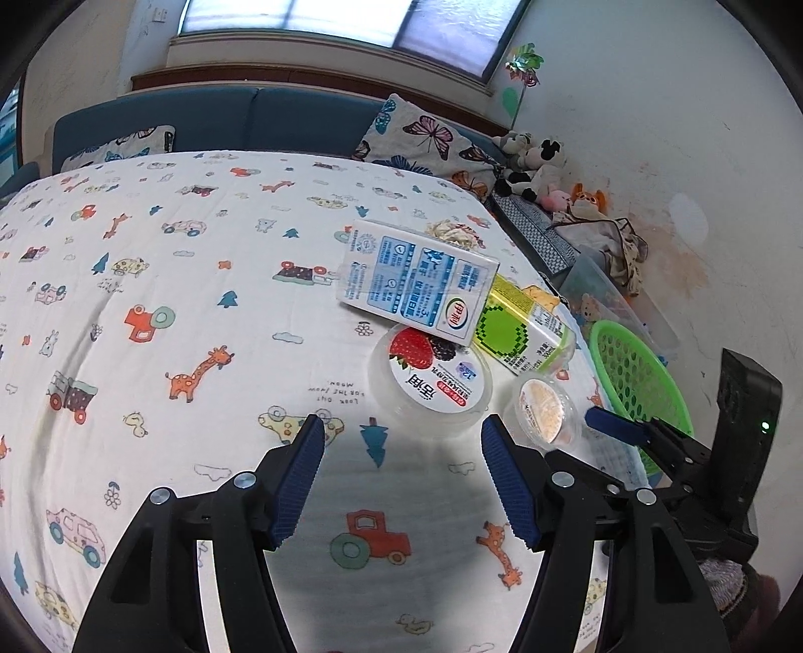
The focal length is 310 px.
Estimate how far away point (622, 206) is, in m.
0.903
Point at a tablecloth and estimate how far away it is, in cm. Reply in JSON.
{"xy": [150, 281], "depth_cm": 19.3}
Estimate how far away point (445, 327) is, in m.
0.215
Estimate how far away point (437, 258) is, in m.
0.202
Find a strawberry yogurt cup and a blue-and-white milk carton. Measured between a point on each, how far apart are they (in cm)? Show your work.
Strawberry yogurt cup: pixel (431, 378), depth ≈ 20.7 cm
Blue-and-white milk carton: pixel (416, 283), depth ≈ 21.1 cm
Difference across the image ≈ 6.6 cm
Depth difference = 21.1 - 20.7 = 0.4 cm
Total distance = sqrt(difference across the image^2 + depth difference^2) = sqrt(6.6^2 + 0.4^2) = 6.6 cm
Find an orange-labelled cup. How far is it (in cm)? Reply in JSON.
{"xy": [544, 410], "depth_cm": 21.9}
